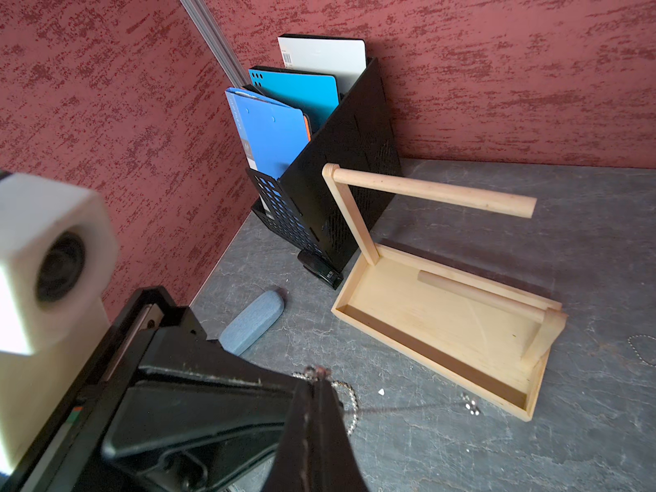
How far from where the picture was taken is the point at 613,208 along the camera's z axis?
1.512 ft

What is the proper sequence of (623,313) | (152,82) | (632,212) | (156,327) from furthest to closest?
(152,82) → (632,212) → (623,313) → (156,327)

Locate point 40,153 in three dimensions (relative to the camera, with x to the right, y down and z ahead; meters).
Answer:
(-0.514, -0.153, 0.461)

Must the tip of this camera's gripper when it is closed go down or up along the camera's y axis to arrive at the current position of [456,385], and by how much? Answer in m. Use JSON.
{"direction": "down", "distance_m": 0.142}

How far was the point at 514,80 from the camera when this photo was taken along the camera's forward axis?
1.496ft

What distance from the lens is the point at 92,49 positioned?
485 millimetres

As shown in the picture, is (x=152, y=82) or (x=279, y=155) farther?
(x=152, y=82)

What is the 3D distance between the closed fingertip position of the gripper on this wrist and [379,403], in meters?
0.40

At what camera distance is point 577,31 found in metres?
0.38

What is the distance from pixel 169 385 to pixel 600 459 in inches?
18.68

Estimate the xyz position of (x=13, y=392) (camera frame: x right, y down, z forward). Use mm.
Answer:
(-91, 40, 76)

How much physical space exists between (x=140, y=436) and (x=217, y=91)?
78.6cm

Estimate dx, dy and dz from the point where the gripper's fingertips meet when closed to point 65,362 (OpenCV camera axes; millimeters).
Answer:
(-92, -9, 1)

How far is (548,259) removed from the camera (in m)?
0.46

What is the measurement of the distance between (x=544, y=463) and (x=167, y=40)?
0.94 metres

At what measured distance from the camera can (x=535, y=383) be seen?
1.186 ft

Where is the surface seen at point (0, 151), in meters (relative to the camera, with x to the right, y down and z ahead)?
(-0.542, -0.146, 0.423)

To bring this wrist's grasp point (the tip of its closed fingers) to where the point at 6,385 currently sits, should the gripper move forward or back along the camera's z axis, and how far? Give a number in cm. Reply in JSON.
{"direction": "back", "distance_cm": 2.3}

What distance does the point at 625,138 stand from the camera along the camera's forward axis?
459mm

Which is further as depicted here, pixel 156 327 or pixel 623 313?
pixel 623 313

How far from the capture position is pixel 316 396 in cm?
8.6

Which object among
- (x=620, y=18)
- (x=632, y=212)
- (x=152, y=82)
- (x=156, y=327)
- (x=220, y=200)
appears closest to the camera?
(x=156, y=327)

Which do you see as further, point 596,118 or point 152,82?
point 152,82

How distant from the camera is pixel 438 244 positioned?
53.9cm

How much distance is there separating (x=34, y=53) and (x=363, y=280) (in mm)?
681

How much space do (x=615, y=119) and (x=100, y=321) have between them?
66.3 cm

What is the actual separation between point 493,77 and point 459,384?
456mm
